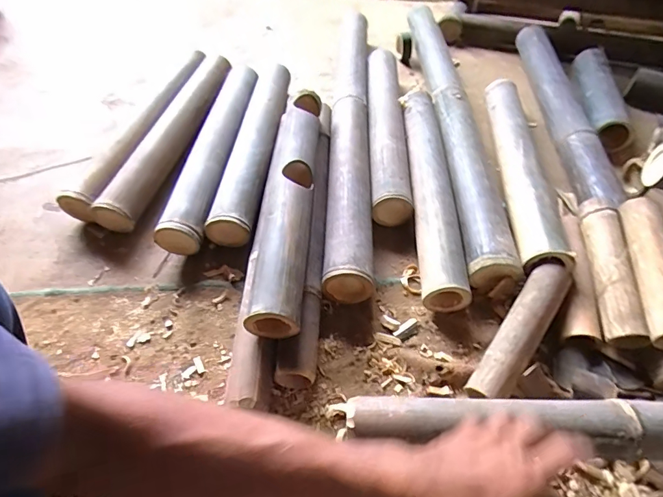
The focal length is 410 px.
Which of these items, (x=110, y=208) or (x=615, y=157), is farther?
(x=615, y=157)

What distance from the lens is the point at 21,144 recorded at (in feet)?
3.201

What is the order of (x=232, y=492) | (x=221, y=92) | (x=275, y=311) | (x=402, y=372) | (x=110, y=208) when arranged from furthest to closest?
(x=221, y=92)
(x=110, y=208)
(x=402, y=372)
(x=275, y=311)
(x=232, y=492)

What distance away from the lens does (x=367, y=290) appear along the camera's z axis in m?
0.641

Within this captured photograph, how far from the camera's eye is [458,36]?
119.5 cm

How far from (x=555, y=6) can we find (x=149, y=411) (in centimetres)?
144.2

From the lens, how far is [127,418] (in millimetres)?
273

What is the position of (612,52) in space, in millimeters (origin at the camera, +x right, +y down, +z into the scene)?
(779, -546, 1149)

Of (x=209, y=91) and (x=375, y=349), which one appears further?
(x=209, y=91)

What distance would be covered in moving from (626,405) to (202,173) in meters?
0.712

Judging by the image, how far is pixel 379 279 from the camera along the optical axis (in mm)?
714

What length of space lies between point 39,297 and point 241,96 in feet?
1.928

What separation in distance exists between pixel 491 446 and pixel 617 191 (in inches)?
23.30

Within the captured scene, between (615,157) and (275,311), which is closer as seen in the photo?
(275,311)

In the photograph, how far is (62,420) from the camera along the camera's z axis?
249mm

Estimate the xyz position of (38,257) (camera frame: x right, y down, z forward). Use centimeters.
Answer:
(-52.7, 1.6, 74.6)

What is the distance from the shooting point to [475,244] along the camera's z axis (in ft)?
2.182

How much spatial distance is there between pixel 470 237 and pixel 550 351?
0.206m

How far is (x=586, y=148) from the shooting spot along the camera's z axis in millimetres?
787

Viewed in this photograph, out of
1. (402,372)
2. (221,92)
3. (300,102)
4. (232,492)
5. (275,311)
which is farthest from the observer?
(221,92)

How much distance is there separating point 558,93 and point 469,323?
1.988ft

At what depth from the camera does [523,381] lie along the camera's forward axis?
0.552 m

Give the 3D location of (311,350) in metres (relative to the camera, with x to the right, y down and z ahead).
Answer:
(-0.028, 0.141, 0.576)
